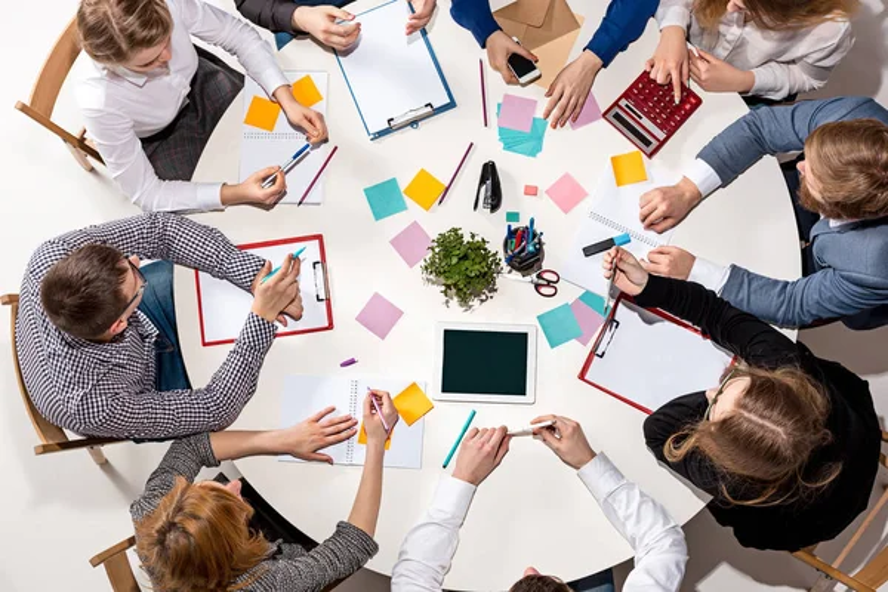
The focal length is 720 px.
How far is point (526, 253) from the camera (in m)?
1.78
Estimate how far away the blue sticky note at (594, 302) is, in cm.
179.5
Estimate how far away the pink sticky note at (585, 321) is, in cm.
178.2
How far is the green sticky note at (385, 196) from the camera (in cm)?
183.9
